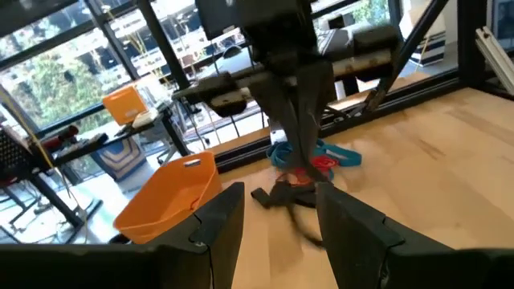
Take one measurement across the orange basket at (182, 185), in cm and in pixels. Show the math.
Physical size: about 21.5 cm
Opposite edges: (121, 232), (214, 161)
Size in pixels = sqrt((214 - 121)^2 + (232 - 161)^2) = 117 px
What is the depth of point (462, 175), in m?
0.35
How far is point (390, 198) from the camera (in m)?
0.36
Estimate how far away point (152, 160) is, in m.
3.40
